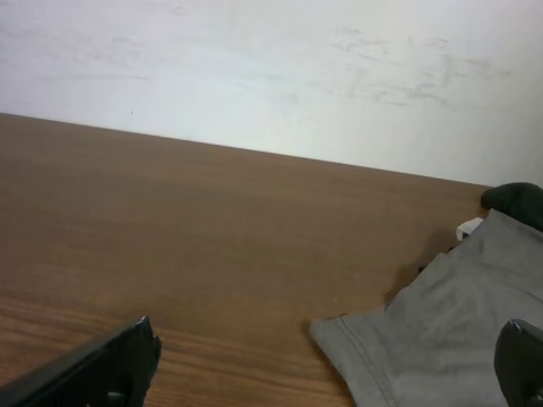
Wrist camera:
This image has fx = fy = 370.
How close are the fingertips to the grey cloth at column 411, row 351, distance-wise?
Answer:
230 millimetres
